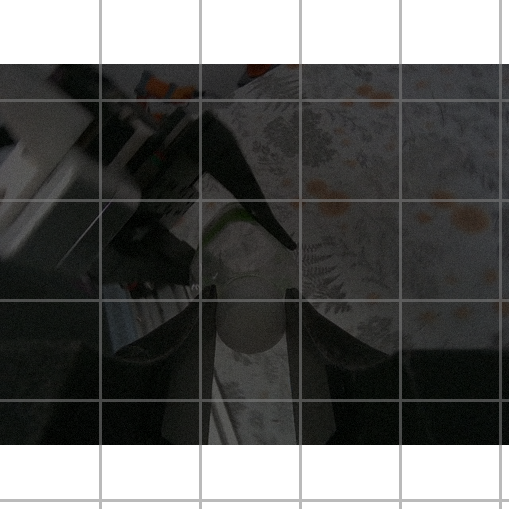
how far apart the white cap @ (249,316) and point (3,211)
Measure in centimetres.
~9.3 centimetres
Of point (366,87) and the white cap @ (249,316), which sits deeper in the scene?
point (366,87)
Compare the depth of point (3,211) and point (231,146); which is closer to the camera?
point (3,211)
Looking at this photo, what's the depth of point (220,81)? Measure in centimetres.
~69.8 centimetres
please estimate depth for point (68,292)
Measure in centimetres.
~53.5 centimetres
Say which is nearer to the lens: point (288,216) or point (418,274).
point (418,274)
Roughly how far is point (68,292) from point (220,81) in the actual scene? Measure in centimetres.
~54.3 centimetres
